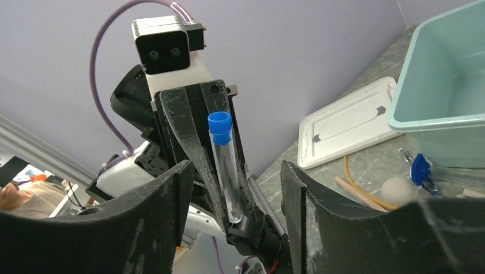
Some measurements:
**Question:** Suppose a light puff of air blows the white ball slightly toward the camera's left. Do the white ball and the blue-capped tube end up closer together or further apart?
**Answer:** closer together

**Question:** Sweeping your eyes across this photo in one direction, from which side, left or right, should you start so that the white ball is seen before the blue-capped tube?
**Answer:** right

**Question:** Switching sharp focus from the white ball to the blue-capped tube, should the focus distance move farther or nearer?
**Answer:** nearer

